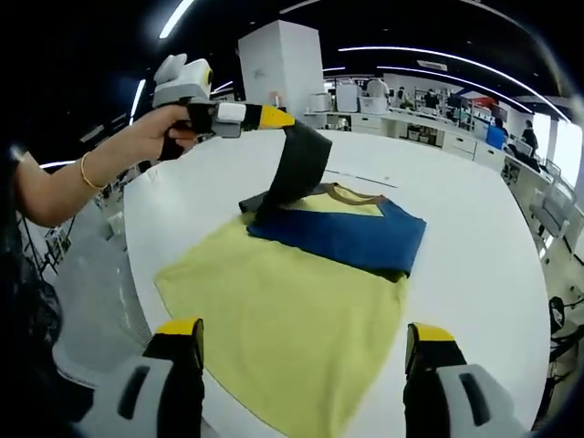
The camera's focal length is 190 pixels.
What's the distance from my viewpoint to the point at (437, 156) in cm? Round it.
Answer:
64 centimetres
Is the point at (371, 251) set back farther from the camera than the point at (326, 116)? True or false?
Answer:
false
I want to know how far the point at (445, 149) is from the point at (432, 111). I need it in cm. Round it.
Answer:
378 centimetres
Measure how much further back the point at (432, 111) is relative to the point at (236, 255). I need it in cm. Round it.
Answer:
329 centimetres
Where along the depth axis is the point at (445, 149), counting from the camera in cm? Round it.
Answer:
154 centimetres
